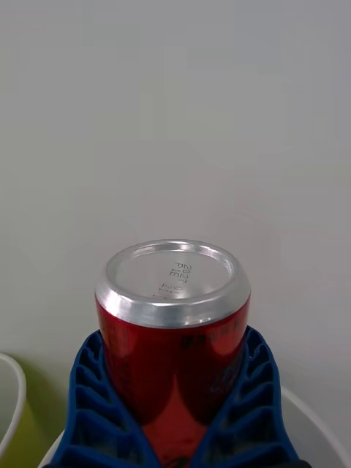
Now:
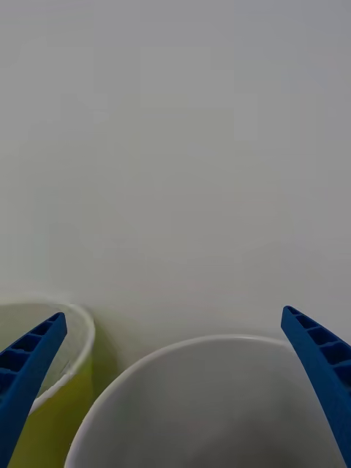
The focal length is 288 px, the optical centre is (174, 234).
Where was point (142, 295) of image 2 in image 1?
[72, 334]
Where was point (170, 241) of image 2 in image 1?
[87, 281]
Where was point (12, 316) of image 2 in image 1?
out of view
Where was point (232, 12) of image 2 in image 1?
[99, 17]
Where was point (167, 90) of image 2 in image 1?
[44, 116]
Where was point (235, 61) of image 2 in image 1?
[116, 77]
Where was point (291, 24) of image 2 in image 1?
[170, 31]
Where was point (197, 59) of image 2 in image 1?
[71, 76]
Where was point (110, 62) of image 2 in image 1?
out of view
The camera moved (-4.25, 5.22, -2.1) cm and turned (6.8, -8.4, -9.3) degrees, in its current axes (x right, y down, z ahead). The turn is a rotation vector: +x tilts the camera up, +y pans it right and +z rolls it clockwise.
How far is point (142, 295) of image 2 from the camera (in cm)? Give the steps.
Match in image 1: (72, 334)
Lens distortion: small
With the camera's turn undone = (72, 334) rotated by (-6.8, 8.4, 9.3) degrees = (97, 354)
Shift in y = 354 − 295 = 59 px
Pixels from centre = 354 − 234 = 120 px
Depth = (focal length × move down − pixels from centre × move ahead) ÷ shift = (288 × 5.22 − 120 × (-2.1)) ÷ 59 = (1503.36 − (-252)) ÷ 59 = 1755.36 ÷ 59 = 29.8 cm
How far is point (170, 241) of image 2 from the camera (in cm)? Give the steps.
Match in image 1: (87, 281)
Lens distortion: small
With the camera's turn undone = (87, 281) rotated by (-6.8, 8.4, 9.3) degrees = (121, 303)
Shift in y = 303 − 241 = 62 px
Pixels from centre = 303 − 234 = 69 px
Depth = (focal length × move down − pixels from centre × move ahead) ÷ shift = (288 × 5.22 − 69 × (-2.1)) ÷ 62 = (1503.36 − (-144.9)) ÷ 62 = 1648.26 ÷ 62 = 26.6 cm
